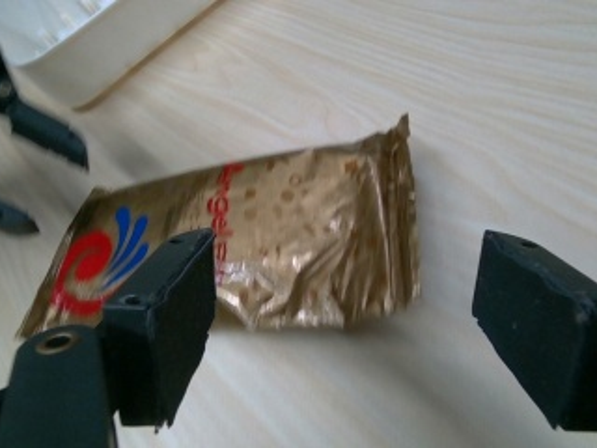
<question>please estimate depth for pixel (58, 163)
Report lengths in centimeters. Answer in JSON.</question>
<answer>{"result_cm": 29.5}</answer>
<question>What's the range from the camera to pixel (515, 163) (centimeters)? Answer in JSON.</question>
<answer>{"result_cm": 18.8}</answer>
<question>depth of pixel (541, 430)
Report lengths in centimeters. Answer in JSON.</question>
<answer>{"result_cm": 13.5}</answer>
<question>Does the camera see pixel (562, 275) at a greater distance than pixel (21, 217)? Answer in JSON.</question>
<answer>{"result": false}</answer>
<question>In terms of distance to the camera, which is greater: pixel (252, 206) or pixel (430, 40)? Answer in JSON.</question>
<answer>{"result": "pixel (430, 40)"}</answer>
